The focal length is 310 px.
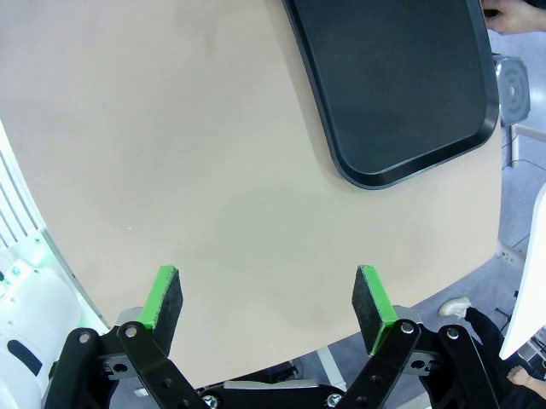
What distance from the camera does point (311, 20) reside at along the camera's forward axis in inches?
10.05

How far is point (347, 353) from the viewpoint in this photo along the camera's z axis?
1.710 metres

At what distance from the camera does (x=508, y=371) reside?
117.4 cm

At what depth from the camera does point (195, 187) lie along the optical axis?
0.299m

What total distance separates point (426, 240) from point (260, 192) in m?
0.245

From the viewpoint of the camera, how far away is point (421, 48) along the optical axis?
286mm

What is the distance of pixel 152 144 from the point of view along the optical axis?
274 mm

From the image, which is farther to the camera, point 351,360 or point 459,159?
point 351,360

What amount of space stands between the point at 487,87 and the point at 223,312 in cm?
45.7

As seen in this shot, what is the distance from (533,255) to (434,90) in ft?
1.613

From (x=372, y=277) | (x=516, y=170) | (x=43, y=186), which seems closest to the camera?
(x=372, y=277)

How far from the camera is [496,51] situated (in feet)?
3.758

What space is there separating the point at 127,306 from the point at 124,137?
0.201 metres

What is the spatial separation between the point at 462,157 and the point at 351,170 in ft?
0.581

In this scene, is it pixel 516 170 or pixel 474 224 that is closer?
pixel 474 224

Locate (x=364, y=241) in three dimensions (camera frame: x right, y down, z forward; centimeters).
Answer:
(11.2, 3.6, 36.7)

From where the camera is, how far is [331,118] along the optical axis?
296 mm

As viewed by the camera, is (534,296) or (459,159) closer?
(459,159)

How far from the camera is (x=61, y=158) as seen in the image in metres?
0.256

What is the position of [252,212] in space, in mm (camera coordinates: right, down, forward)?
(-23, 0, 322)

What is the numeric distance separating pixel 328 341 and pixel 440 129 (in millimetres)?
331

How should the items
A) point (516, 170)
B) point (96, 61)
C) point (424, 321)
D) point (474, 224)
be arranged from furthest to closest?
point (424, 321) → point (516, 170) → point (474, 224) → point (96, 61)

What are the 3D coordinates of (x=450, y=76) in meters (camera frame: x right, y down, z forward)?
(0.215, -0.165, 0.305)
